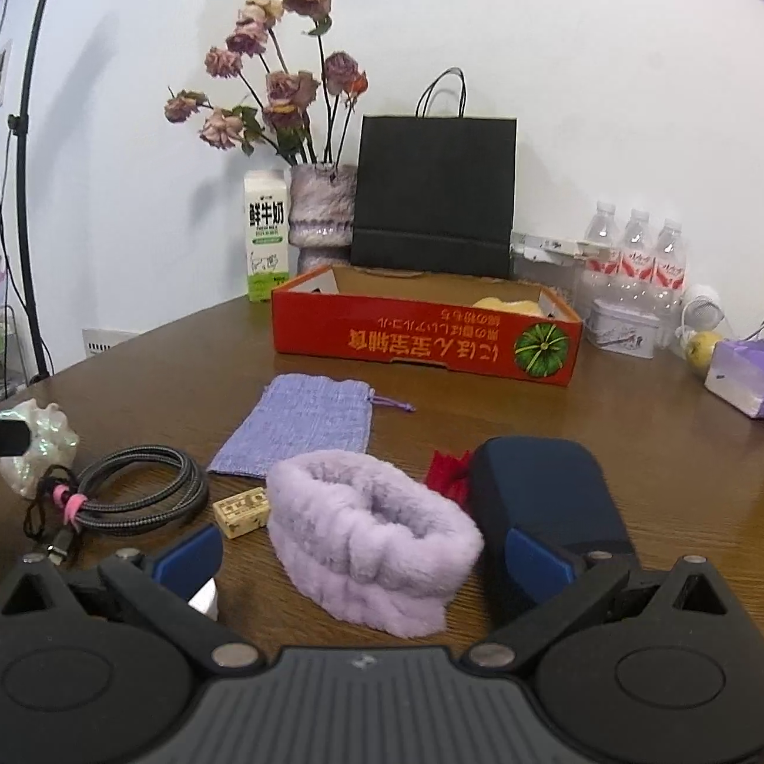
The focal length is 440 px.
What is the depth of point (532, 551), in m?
0.11
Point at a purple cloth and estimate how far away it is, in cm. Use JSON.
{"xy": [372, 545], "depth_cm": 14.7}
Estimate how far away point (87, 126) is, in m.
0.85
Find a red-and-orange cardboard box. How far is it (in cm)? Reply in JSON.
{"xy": [336, 311], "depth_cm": 43.5}
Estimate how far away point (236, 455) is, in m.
0.28
